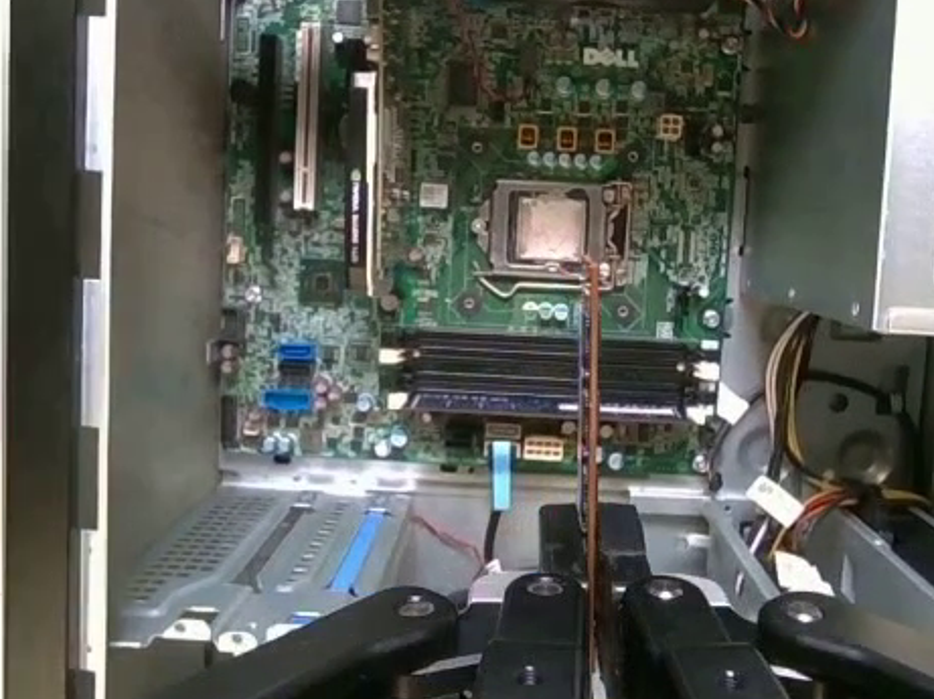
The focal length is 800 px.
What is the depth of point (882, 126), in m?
0.25
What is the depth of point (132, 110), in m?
0.29
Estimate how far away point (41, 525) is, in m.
0.24
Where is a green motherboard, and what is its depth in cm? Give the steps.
Position in the image: (546, 136)
Opposite edges: (227, 202), (727, 228)
Span in the image = sqrt((727 - 227)^2 + (228 - 202)^2) = 501 px
Real span: about 24.1 cm
Distance = focal length * real span / span in the image = 800 * 24.1 / 501 = 38.5 cm
